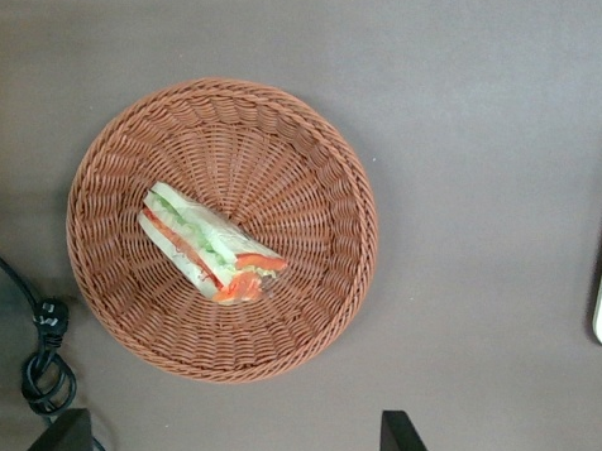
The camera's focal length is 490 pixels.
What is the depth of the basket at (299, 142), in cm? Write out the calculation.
Real size ≈ 29.0 cm
Edge pixels: (68, 213), (376, 247)
Apparent size = sqrt((376 - 68)^2 + (247 - 213)^2) = 310 px
Depth = focal length * real size / apparent size = 490 * 29.0 / 310 = 45.8 cm
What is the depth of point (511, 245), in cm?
51.6
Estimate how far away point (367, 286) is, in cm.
47.0
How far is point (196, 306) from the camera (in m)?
0.525
